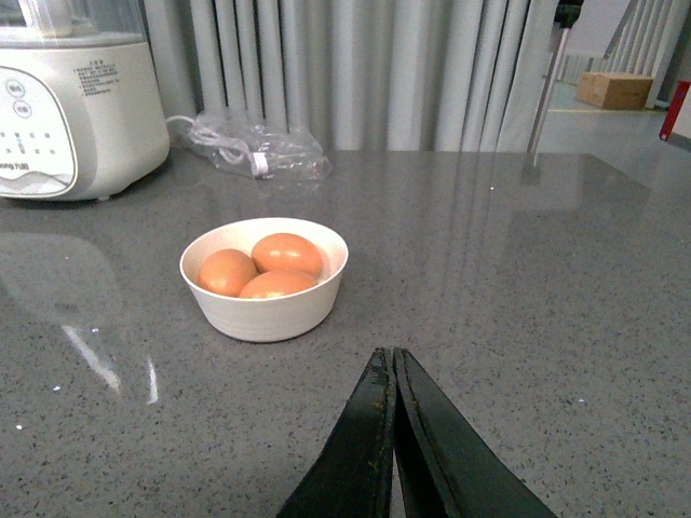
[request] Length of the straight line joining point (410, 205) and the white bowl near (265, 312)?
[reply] 30.2 cm.
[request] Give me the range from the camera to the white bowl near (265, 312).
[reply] 26.9 cm.
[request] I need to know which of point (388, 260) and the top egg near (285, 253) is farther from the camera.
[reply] Point (388, 260).
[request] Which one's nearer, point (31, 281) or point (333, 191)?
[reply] Point (31, 281).
